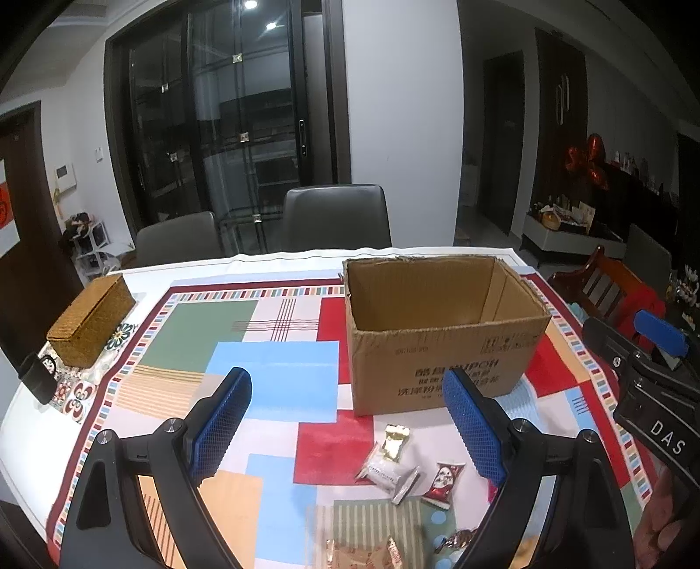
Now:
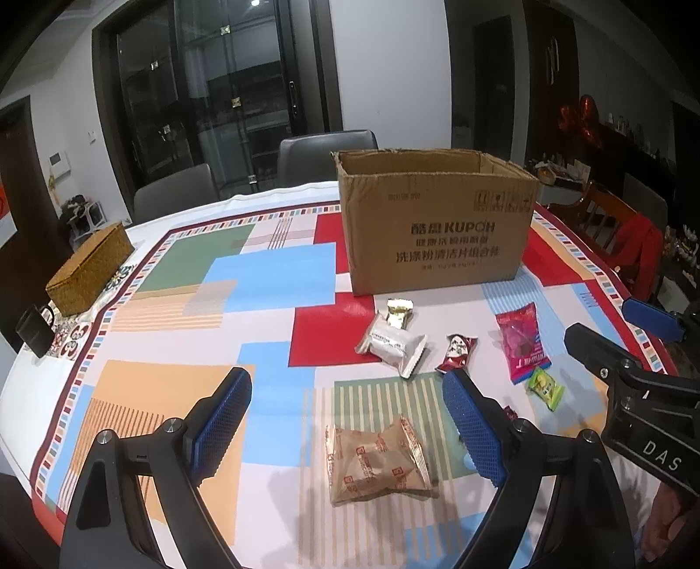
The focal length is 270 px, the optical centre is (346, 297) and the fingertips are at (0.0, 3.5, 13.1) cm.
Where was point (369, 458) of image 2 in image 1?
out of view
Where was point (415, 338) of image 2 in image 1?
[407, 472]
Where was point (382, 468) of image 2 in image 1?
out of view
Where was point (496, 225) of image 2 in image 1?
[500, 360]
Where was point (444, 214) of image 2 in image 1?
[449, 360]
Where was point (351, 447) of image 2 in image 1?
[346, 562]
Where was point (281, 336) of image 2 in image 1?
[286, 451]
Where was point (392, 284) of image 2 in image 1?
[392, 408]
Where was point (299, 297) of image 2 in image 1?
[301, 411]
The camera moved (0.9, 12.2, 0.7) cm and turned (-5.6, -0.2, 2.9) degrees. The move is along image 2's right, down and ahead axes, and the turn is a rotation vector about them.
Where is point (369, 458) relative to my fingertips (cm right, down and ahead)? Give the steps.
Match in image 1: out of view, so can't triangulate
Estimated depth ≈ 16.4 cm
Right of the camera ≈ 1.6 cm
Down from the camera ≈ 11.2 cm
From the fingertips = (right, down, depth) − fingertips = (1.6, 11.2, 16.4) − (0.0, 3.5, 13.1) = (1.6, 7.7, 3.3) cm
Between the fingers? no
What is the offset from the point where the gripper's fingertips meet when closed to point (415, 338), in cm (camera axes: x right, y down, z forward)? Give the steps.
Match in image 1: (407, 472)
Lens distortion: too large to triangulate
Estimated depth ≈ 25.1 cm
Right of the camera ≈ 6.6 cm
Down from the camera ≈ 3.9 cm
From the fingertips = (right, down, depth) − fingertips = (6.6, 3.9, 25.1) − (0.0, 3.5, 13.1) = (6.6, 0.4, 12.0) cm
Between the fingers? no
